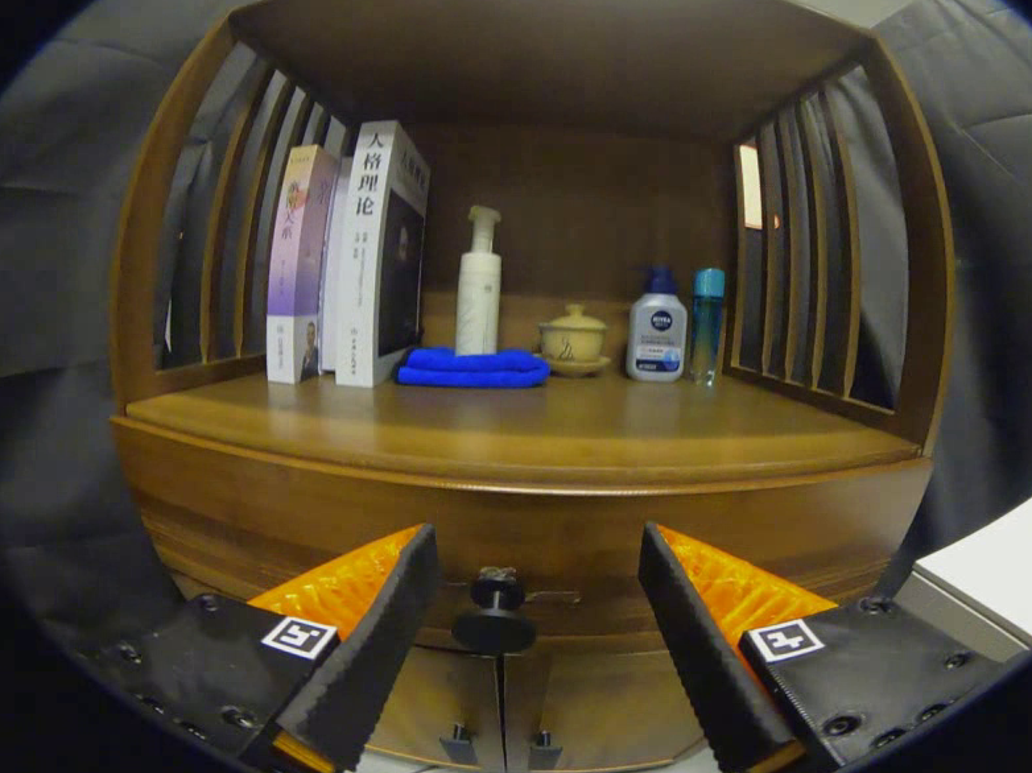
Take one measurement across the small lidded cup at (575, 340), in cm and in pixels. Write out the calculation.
Physical size ~ 6.8 cm
Endpoints: (538, 343), (604, 338)
Size in pixels = sqrt((604 - 538)**2 + (343 - 338)**2) = 66 px
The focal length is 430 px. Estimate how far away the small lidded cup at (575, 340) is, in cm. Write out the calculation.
Distance = focal length * physical size / size in pixels = 430 * 6.8 / 66 = 44.3 cm
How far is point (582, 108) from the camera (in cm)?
43.6
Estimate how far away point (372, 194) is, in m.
0.312
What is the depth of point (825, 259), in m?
0.322
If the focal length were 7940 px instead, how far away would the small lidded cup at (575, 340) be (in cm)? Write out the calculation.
Distance = focal length * physical size / size in pixels = 7940 * 6.8 / 66 = 818.1 cm
